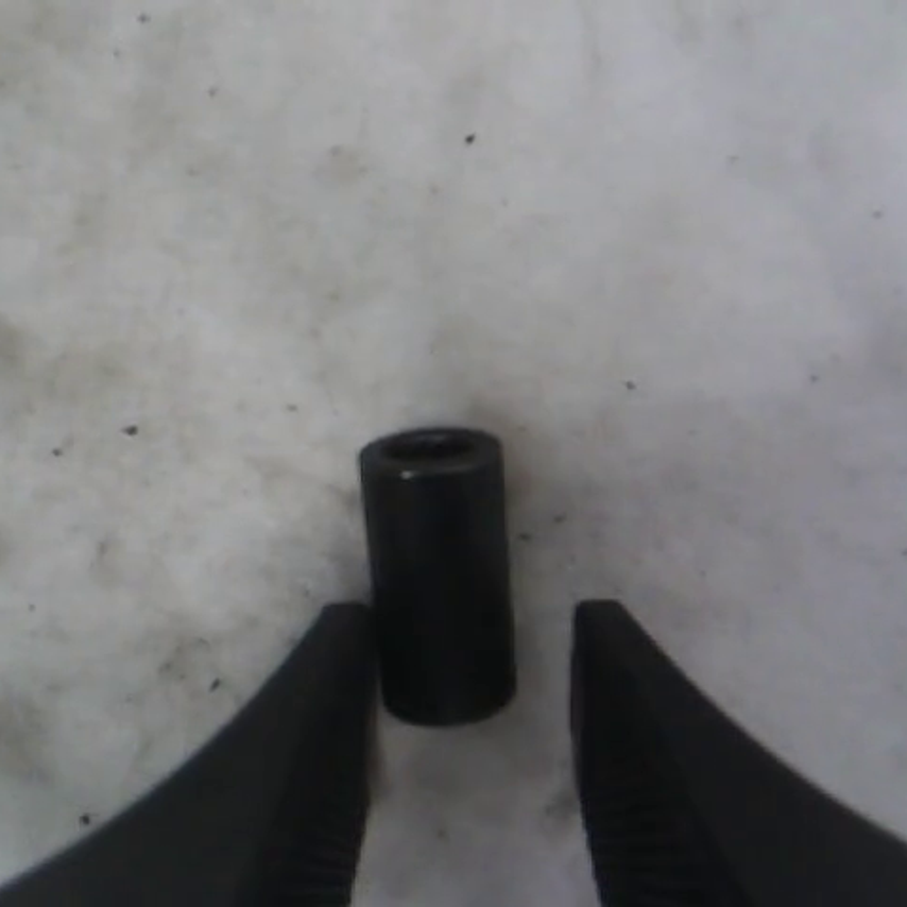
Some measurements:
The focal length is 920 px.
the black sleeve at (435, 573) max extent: 3.7 cm.
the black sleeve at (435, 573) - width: 1.7 cm.
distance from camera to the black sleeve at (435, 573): 11.0 cm.
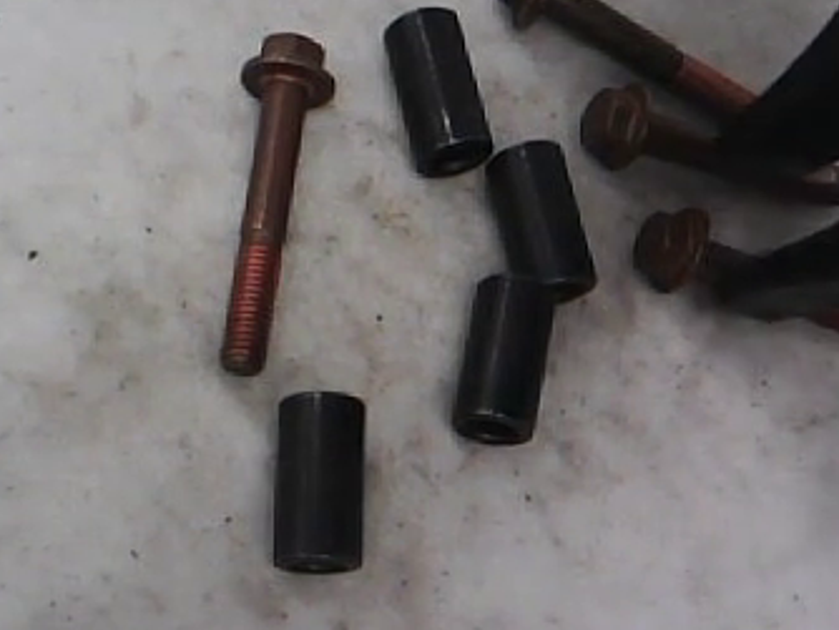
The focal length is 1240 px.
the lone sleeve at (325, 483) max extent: 3.5 cm.
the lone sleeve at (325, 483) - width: 1.7 cm.
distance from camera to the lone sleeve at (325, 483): 23.7 cm.
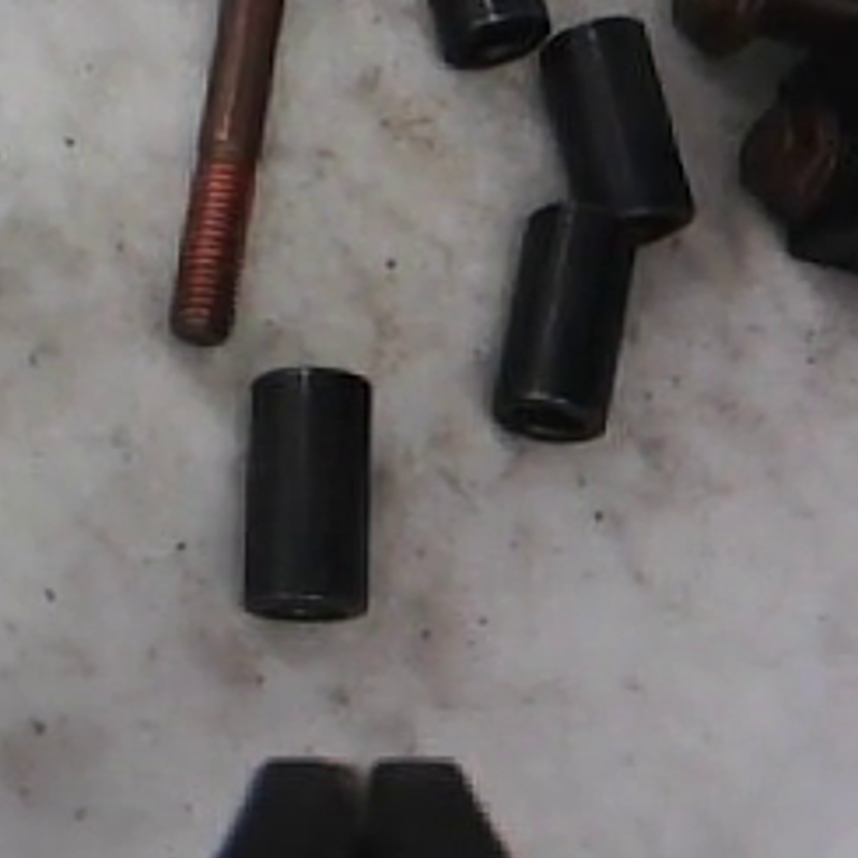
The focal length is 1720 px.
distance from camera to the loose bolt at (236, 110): 25.7 cm.
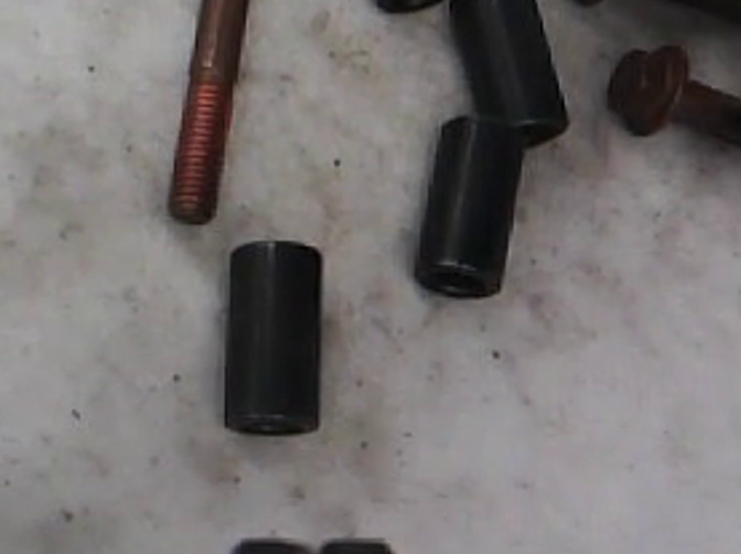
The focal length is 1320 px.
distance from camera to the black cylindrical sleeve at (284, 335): 23.8 cm.
